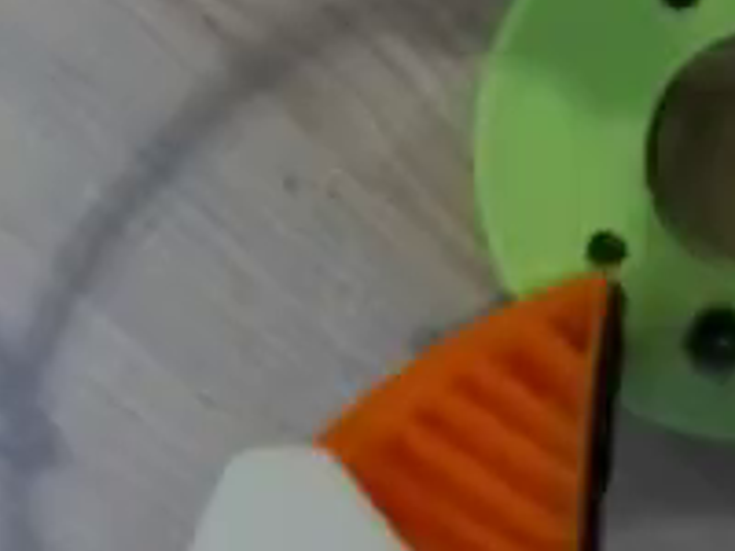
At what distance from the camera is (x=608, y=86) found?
0.653ft

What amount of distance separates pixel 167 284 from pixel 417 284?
1.63 inches

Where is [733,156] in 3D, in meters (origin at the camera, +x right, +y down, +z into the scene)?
(0.058, -0.020, 0.212)

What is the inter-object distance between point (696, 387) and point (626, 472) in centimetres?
3.3

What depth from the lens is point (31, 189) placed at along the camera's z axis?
0.240m

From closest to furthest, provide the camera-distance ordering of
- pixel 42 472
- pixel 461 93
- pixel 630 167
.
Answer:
pixel 630 167 → pixel 461 93 → pixel 42 472

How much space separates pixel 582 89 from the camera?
0.200 meters

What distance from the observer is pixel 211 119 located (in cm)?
23.2

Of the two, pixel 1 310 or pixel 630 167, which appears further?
pixel 1 310

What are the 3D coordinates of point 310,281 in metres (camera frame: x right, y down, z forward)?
(-0.009, 0.001, 0.233)

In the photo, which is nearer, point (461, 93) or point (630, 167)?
point (630, 167)

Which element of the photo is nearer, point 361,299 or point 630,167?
point 630,167

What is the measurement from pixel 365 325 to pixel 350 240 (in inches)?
0.57

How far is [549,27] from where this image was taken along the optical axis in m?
0.200

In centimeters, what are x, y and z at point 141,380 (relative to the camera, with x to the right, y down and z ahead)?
(-3.7, 1.8, 24.1)

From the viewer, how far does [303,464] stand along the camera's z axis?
0.554ft

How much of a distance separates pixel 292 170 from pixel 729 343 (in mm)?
78

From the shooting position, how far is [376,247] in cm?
23.0

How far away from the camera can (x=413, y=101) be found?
0.225 metres

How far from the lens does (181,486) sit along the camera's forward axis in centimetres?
24.3

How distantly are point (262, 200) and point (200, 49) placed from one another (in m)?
0.026

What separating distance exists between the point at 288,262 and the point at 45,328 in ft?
0.139

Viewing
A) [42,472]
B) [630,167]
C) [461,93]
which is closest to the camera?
[630,167]
